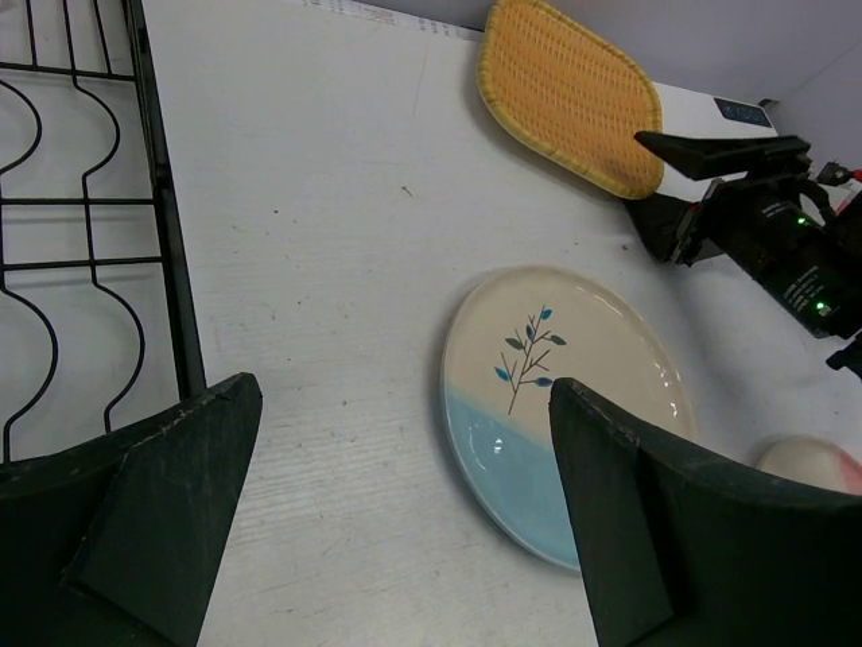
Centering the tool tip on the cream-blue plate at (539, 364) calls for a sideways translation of 3.3 inches to the right.
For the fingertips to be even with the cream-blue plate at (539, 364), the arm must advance 5.0 inches.
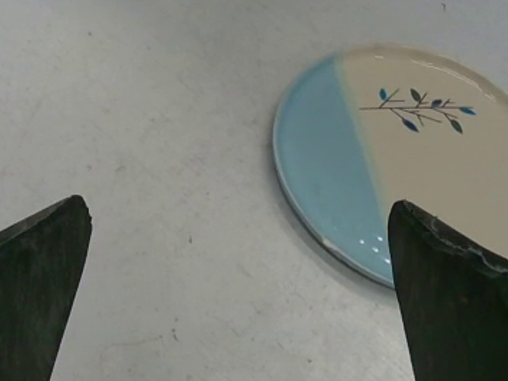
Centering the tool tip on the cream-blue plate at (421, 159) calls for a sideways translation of 4.6 inches to the right.
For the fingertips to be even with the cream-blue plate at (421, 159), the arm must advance 6.3 inches.
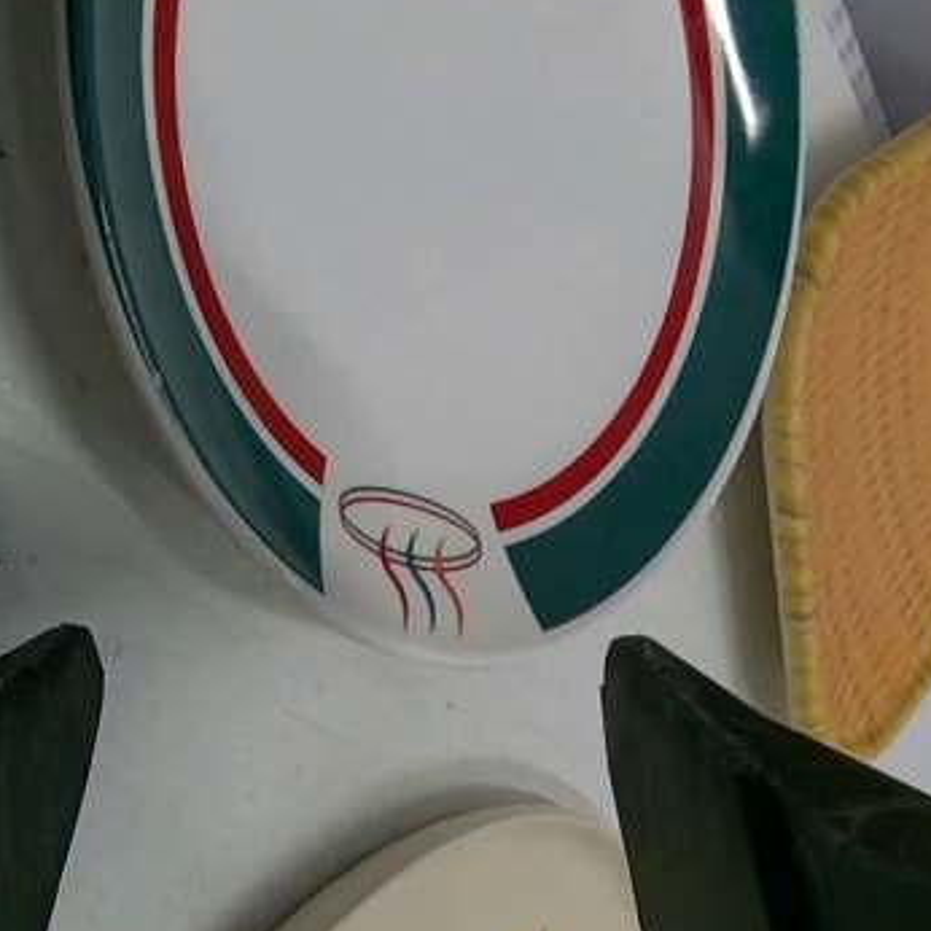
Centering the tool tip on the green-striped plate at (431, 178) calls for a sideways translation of 0.6 inches to the right.
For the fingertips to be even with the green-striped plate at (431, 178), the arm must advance 4.2 inches.
